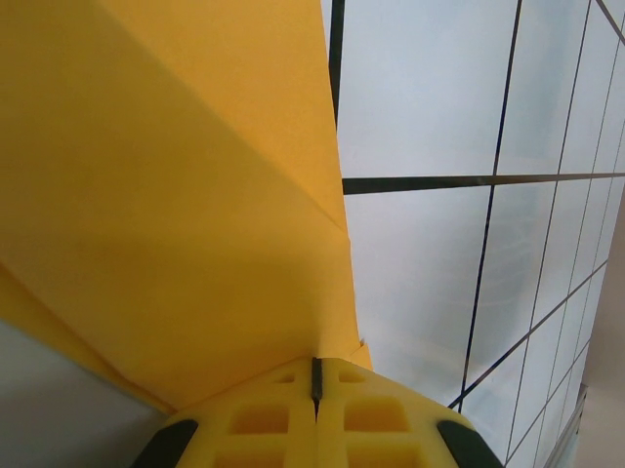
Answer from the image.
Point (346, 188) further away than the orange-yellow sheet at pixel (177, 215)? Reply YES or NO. YES
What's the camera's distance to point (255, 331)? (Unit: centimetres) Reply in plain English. The distance between the lens and point (255, 331) is 7.9 centimetres.
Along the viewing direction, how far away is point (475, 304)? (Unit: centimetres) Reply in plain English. Along the camera's viewing axis, point (475, 304) is 16.9 centimetres out.
